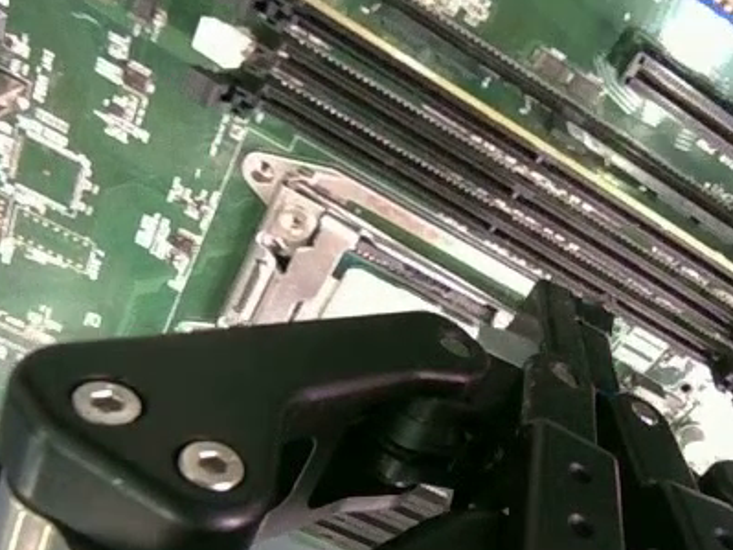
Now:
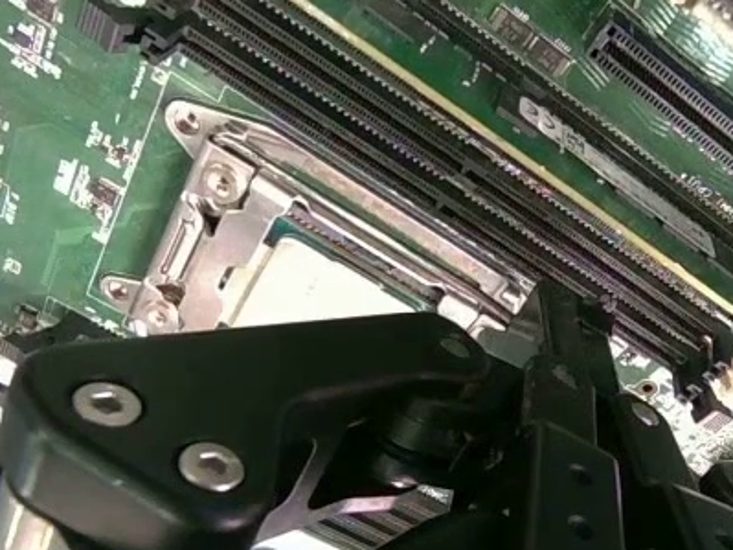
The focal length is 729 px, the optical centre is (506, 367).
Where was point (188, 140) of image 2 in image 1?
[262, 188]
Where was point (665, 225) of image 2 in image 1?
[700, 223]
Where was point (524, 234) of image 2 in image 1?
[568, 249]
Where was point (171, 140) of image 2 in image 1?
[246, 189]
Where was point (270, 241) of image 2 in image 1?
[337, 274]
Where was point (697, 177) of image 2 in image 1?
[719, 185]
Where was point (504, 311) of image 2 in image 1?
hidden
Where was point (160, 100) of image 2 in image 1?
[237, 153]
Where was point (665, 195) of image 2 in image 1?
[695, 201]
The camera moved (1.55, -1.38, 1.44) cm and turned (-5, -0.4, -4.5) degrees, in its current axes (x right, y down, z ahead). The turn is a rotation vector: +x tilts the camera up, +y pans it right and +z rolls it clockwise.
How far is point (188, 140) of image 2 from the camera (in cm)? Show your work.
Same point in image 1: (262, 188)
Lens distortion: small
Without the rotation = (262, 188) rotated by (5, 0.4, 4.5) degrees = (279, 100)
Parallax in x = 279 - 188 = 91 px
Pixels from centre = 279 - 506 = -227 px
Depth = (focal length * move right - pixels from centre * move ahead) / parallax = (729 * 1.55 - (-227) * 1.44) / 91 = (1129.95 - (-326.88)) / 91 = 1456.83 / 91 = 16.0 cm
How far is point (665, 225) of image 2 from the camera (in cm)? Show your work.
Same point in image 1: (700, 223)
Lens distortion: small
Without the rotation = (700, 223) rotated by (5, 0.4, 4.5) degrees = (723, 172)
Parallax in x = 723 - 665 = 58 px
Pixels from centre = 723 - 506 = 217 px
Depth = (focal length * move right - pixels from centre * move ahead) / parallax = (729 * 1.55 - 217 * 1.44) / 58 = (1129.95 - 312.48) / 58 = 817.47 / 58 = 14.1 cm
